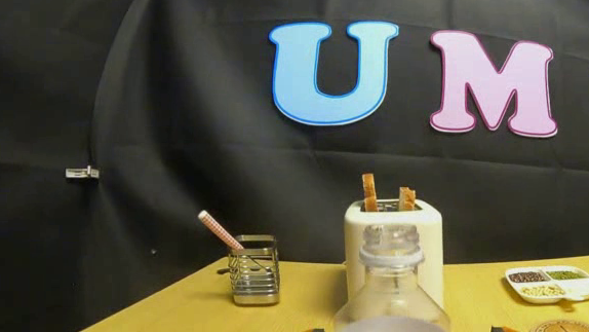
What's the depth to pixel (x=539, y=59)? In centimetres, please. Return JSON.
Answer: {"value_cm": 70.3}
How much depth separates pixel (x=366, y=205) from pixel (x=516, y=160)? In centimetres, please. Return JSON.
Answer: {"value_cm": 24.5}
Depth estimate for pixel (x=227, y=28), please. In centimetres, please. Return JSON.
Answer: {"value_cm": 83.2}
Is it more than 90 centimeters from the camera to pixel (x=481, y=88)? Return JSON.
Answer: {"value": false}
